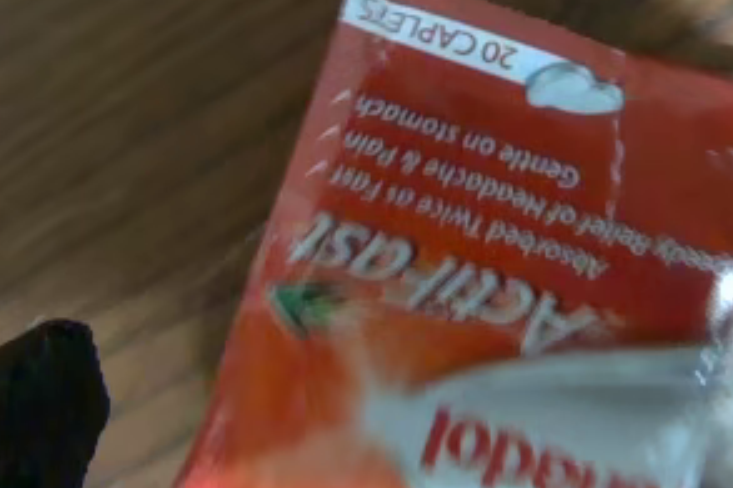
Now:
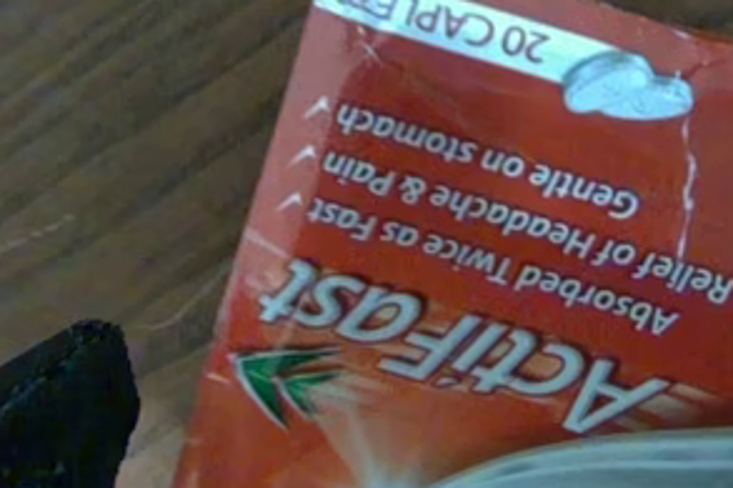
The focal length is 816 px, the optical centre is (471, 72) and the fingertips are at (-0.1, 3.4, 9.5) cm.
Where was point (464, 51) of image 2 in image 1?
[453, 58]
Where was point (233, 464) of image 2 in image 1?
[265, 374]
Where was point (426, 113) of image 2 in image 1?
[423, 104]
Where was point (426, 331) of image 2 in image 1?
[416, 272]
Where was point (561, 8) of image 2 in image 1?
[528, 30]
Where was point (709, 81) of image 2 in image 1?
[636, 87]
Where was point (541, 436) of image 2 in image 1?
[501, 355]
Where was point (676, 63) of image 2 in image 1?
[612, 73]
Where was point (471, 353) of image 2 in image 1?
[449, 290]
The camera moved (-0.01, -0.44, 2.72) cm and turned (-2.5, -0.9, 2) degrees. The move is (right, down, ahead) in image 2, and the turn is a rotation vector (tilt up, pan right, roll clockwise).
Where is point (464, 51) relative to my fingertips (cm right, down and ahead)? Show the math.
Match in image 1: (453, 58)
Lens distortion: small
With the camera's turn undone = (453, 58) rotated by (2.5, 0.9, -2) degrees = (465, 23)
Disparity in y = 23 - 51 = -28 px
Pixels from centre = 23 - 72 = -49 px
Depth = (focal length * move down - pixels from centre * move ahead) / disparity = (816 * (-0.44) - (-49) * 2.72) / (-28) = (-359.04 - (-133.28)) / (-28) = -225.76 / (-28) = 8.1 cm
Right of the camera = (x - centre x) * depth / focal length = (464 - 471) * 8.1 / 816 = -0.1 cm
Down from the camera = (y - centre y) * depth / focal length = (51 - 72) * 8.1 / 816 = -0.2 cm
Offset = (right, down, depth) - fingertips = (-0.1, -0.2, 8.1) - (-0.1, 3.4, 9.5) = (0.0, -3.6, -1.4) cm
Between the fingers? no
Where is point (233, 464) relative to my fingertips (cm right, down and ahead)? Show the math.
Match in image 1: (265, 374)
Lens distortion: small
With the camera's turn undone = (265, 374) rotated by (2.5, 0.9, -2) degrees = (291, 340)
Disparity in y = 340 - 464 = -124 px
Pixels from centre = 340 - 72 = 268 px
Depth = (focal length * move down - pixels from centre * move ahead) / disparity = (816 * (-0.44) - 268 * 2.72) / (-124) = (-359.04 - 728.96) / (-124) = -1088 / (-124) = 8.8 cm
Right of the camera = (x - centre x) * depth / focal length = (233 - 471) * 8.8 / 816 = -2.6 cm
Down from the camera = (y - centre y) * depth / focal length = (464 - 72) * 8.8 / 816 = 4.2 cm
Offset = (right, down, depth) - fingertips = (-2.6, 4.2, 8.8) - (-0.1, 3.4, 9.5) = (-2.5, 0.8, -0.7) cm
Between the fingers? maybe
